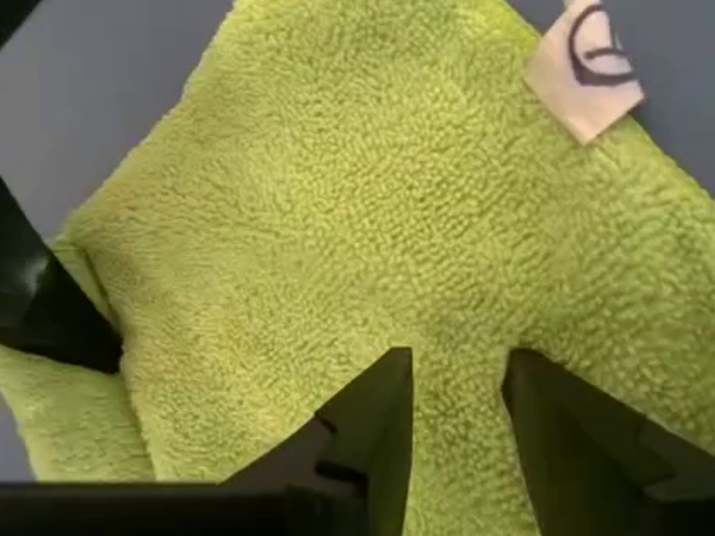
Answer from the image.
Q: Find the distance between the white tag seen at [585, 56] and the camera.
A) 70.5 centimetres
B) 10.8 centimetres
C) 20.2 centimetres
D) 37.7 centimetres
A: B
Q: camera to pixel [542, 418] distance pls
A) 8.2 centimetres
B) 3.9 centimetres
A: A
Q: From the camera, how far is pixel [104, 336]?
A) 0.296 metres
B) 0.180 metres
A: B
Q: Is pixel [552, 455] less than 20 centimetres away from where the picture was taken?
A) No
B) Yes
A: B
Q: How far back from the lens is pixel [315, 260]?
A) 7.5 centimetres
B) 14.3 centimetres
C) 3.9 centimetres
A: B
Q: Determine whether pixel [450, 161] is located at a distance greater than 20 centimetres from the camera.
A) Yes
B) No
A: B
